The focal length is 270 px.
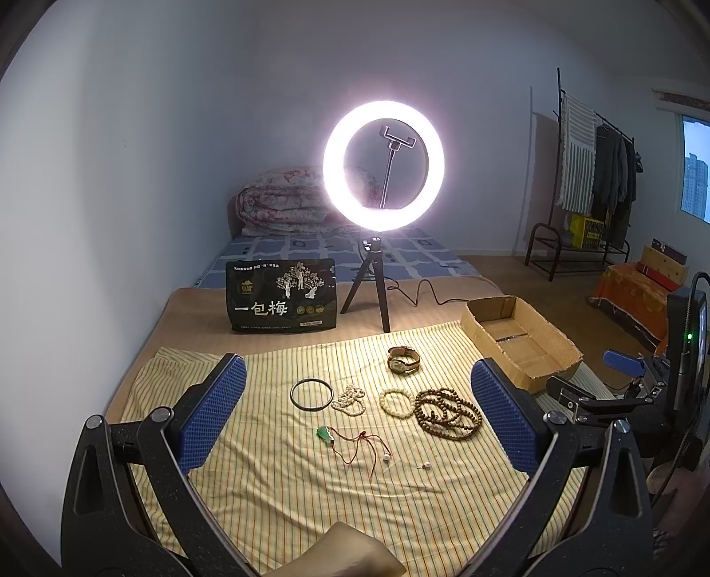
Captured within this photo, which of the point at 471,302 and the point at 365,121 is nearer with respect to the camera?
the point at 365,121

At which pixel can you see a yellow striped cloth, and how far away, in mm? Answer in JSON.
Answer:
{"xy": [275, 484], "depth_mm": 263}

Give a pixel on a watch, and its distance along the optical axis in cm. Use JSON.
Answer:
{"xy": [403, 361], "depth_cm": 49.7}

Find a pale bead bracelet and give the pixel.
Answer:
(396,402)

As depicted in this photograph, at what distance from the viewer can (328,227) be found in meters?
1.330

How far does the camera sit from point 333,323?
59.0 cm

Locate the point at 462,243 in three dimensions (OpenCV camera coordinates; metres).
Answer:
(0.840, -0.291, 2.043)

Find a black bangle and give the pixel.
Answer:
(312, 394)

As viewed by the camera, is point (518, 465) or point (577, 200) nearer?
point (518, 465)

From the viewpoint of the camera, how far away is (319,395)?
0.411 m

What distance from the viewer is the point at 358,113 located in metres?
0.418

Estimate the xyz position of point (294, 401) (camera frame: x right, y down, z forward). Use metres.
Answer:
(-0.097, 0.191, 0.395)

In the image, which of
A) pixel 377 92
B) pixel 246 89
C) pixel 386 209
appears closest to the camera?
pixel 386 209

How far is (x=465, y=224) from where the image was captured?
198.0 cm

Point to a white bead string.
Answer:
[349,400]

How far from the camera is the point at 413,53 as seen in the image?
137.4 cm

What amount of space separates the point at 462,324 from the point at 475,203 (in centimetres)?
164.7

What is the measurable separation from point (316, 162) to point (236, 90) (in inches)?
27.06

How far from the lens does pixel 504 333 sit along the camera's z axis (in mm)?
554

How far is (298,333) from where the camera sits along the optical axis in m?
0.567

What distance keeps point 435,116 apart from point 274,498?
2.058 metres

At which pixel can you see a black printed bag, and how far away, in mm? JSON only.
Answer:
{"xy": [281, 296], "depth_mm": 551}
